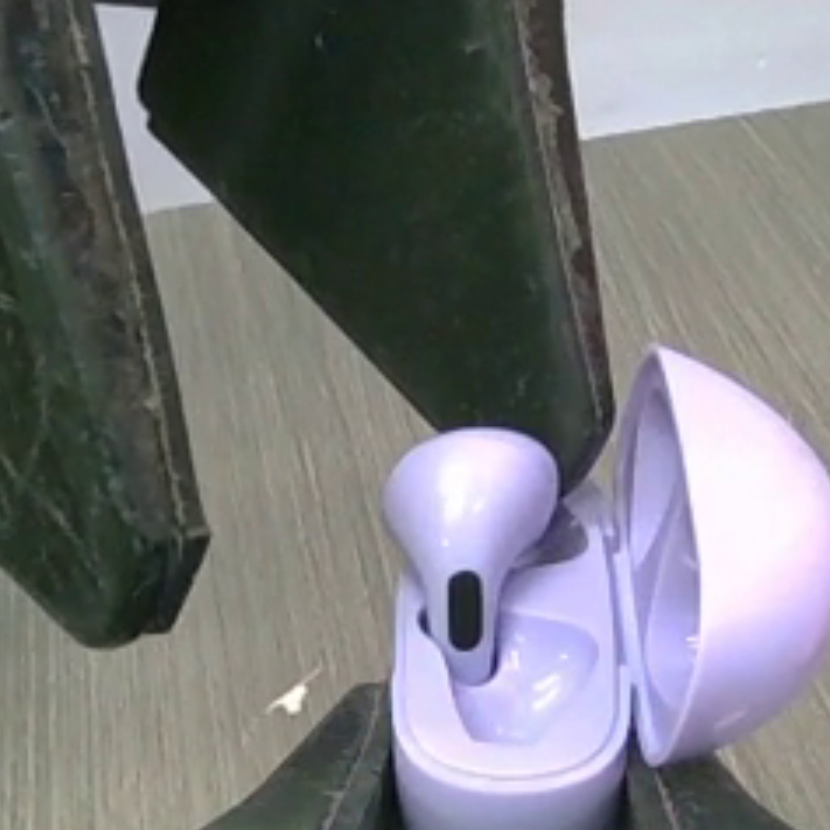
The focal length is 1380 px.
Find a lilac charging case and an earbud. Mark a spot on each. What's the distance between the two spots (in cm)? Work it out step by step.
Lilac charging case: at (674, 611), depth ≈ 11.7 cm
Earbud: at (471, 495), depth ≈ 12.3 cm
Gap across the image ≈ 2.0 cm
Depth gap = 12.3 - 11.7 = 0.6 cm
Straight-line distance = √(gap across the image² + depth gap²) = √(2.0² + 0.6²) = 2.1 cm
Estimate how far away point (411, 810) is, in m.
0.12
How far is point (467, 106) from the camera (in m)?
0.13
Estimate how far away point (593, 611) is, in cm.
12.4
